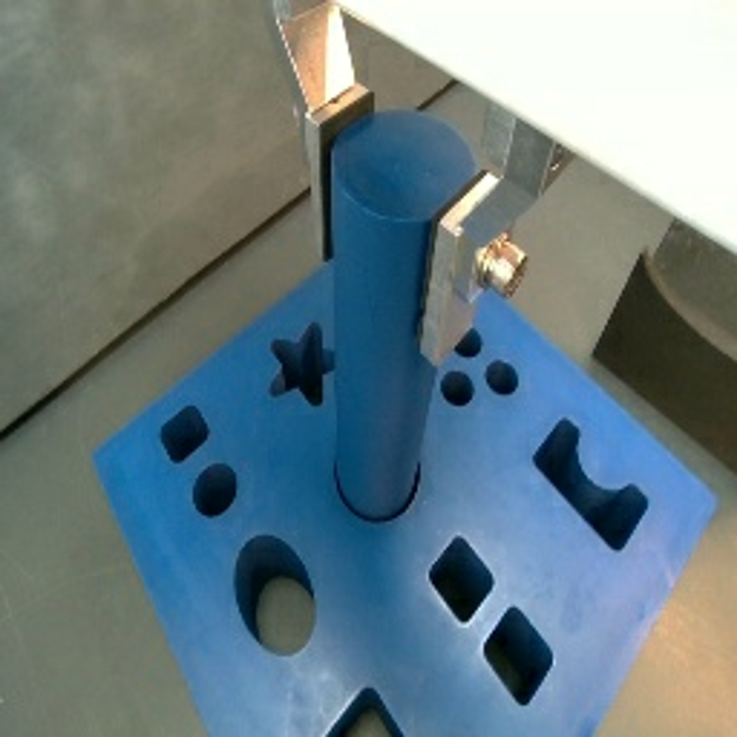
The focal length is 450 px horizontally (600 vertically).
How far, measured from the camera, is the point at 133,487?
22.6 cm

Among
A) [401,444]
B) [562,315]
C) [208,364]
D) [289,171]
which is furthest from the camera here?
[289,171]

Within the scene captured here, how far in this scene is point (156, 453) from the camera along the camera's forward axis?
9.24 inches

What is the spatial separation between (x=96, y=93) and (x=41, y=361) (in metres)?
0.147

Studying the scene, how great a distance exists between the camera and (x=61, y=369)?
0.317 meters

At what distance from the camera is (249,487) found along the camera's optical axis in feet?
0.738

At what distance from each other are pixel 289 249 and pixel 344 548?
22.6cm

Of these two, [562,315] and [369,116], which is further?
[562,315]

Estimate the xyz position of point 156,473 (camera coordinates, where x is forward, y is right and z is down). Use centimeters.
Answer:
(23.0, -10.4, 3.9)

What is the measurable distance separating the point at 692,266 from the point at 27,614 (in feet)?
1.519

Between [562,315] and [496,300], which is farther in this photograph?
[562,315]

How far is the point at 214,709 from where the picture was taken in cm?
18.1

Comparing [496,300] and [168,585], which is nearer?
[168,585]

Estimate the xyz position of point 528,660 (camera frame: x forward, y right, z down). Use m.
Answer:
(0.209, 0.079, 0.101)

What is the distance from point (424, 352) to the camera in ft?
0.447

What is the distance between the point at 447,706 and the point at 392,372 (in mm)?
108

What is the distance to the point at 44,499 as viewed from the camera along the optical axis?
0.917 feet

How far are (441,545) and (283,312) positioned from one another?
140 millimetres

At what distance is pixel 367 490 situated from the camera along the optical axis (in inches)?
7.78

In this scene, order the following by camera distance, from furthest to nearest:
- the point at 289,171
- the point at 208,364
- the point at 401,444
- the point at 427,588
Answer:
the point at 289,171
the point at 208,364
the point at 427,588
the point at 401,444

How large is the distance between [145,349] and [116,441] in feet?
0.353

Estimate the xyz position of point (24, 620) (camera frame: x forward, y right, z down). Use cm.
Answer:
(24.6, -18.5, 10.3)

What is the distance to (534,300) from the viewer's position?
1.131 feet
